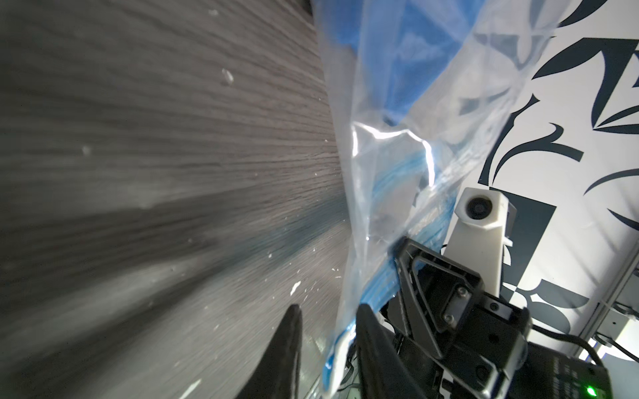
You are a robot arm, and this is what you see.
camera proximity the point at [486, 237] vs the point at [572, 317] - the point at [486, 237]
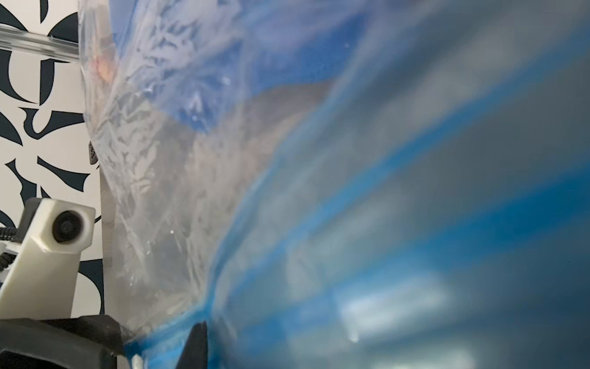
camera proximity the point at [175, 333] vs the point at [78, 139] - the point at [175, 333]
